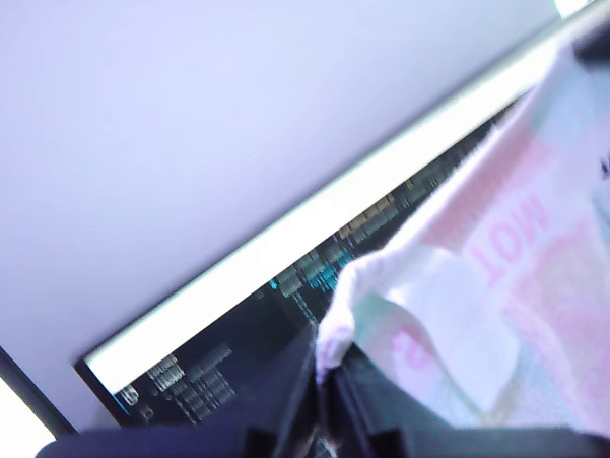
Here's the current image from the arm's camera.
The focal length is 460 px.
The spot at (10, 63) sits 30.6 cm from the camera.
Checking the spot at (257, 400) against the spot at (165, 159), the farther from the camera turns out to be the spot at (165, 159).
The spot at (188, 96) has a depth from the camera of 32.7 cm.
